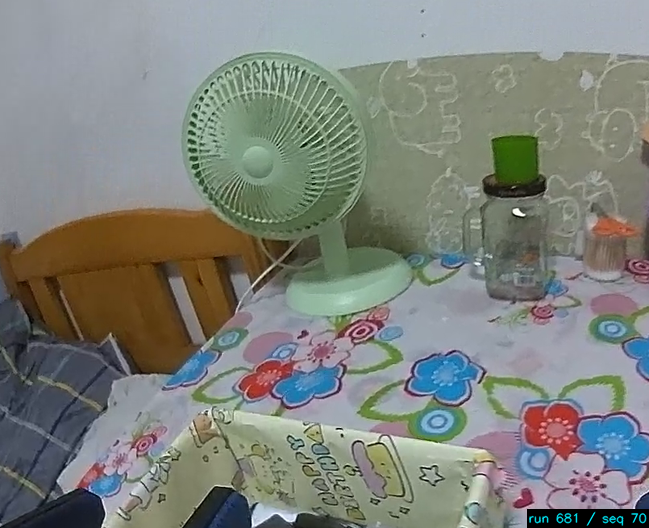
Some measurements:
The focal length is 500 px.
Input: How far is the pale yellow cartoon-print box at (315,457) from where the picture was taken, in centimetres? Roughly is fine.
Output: Roughly 28 centimetres.
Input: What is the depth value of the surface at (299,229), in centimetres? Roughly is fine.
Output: The camera is 57 centimetres from the surface at (299,229).
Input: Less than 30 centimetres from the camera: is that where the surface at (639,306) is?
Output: No.
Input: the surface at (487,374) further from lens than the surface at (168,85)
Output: No.
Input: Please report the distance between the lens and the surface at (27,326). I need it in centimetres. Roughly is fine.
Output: Roughly 119 centimetres.
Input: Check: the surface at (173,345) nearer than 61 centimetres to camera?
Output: No.
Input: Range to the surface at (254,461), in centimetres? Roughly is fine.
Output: I'd estimate 32 centimetres.
